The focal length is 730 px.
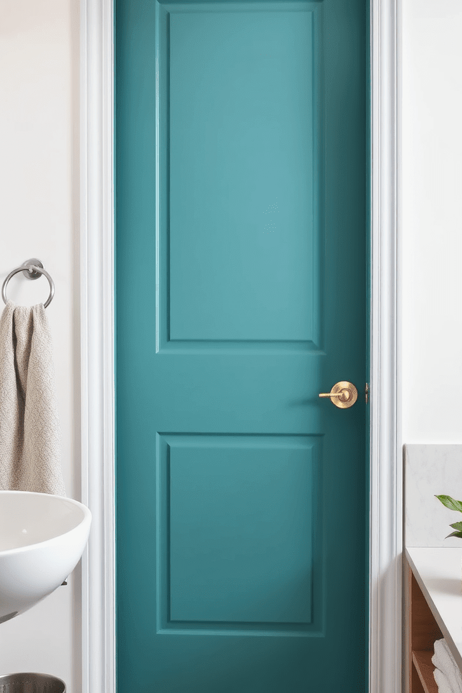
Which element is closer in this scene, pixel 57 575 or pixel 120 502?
pixel 57 575

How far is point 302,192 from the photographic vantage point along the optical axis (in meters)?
1.85

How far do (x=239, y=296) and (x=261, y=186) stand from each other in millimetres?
287

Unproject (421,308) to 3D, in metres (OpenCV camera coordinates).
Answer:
(0.47, -0.09, 1.80)

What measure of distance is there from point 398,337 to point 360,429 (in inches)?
10.7

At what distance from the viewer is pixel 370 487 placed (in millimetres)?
1830

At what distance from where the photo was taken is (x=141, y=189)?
73.6 inches

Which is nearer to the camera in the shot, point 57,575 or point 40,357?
point 57,575

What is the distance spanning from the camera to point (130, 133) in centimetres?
186

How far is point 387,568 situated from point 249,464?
0.43 metres

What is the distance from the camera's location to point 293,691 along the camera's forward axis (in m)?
1.93

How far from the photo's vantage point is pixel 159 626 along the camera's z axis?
6.37ft

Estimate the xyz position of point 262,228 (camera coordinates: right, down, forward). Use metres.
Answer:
(0.08, -0.30, 1.86)

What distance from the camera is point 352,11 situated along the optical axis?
1.83m

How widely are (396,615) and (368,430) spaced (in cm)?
46

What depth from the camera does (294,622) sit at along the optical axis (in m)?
1.92

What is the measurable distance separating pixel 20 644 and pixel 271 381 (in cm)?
93

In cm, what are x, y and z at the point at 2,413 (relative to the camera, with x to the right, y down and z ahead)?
(-54, 16, 175)

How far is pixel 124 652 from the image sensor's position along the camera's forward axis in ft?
6.39

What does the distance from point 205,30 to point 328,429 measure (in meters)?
1.07
